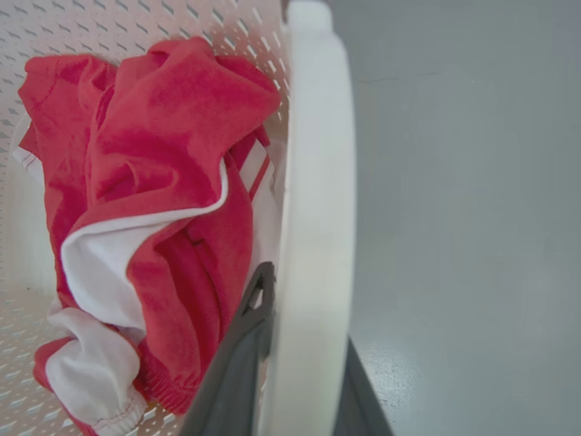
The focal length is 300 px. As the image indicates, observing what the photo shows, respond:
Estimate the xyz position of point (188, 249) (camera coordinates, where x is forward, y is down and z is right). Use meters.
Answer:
(0.124, 0.013, -0.043)

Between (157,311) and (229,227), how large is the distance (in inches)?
1.69

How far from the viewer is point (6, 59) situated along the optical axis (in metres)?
0.171

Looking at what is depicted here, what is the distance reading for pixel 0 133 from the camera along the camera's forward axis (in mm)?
209

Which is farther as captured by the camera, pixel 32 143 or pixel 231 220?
pixel 32 143

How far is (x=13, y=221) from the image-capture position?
0.231 m

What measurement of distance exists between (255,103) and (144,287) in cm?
7.8

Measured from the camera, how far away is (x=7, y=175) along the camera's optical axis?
0.733ft

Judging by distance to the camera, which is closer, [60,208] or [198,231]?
[198,231]

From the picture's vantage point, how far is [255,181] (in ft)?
0.500

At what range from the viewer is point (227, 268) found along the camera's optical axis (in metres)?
0.132

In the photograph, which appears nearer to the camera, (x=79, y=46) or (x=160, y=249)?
(x=160, y=249)

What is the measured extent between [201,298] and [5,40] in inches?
7.55

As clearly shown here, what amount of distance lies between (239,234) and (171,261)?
0.100ft

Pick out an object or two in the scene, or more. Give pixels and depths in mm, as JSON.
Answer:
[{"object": "garment", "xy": [154, 169], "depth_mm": 103}]

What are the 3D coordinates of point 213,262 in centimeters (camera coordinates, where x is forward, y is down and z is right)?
(12.9, 1.9, -3.3)

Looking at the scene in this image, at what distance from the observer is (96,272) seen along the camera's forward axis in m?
0.107

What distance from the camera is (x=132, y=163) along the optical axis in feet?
0.339
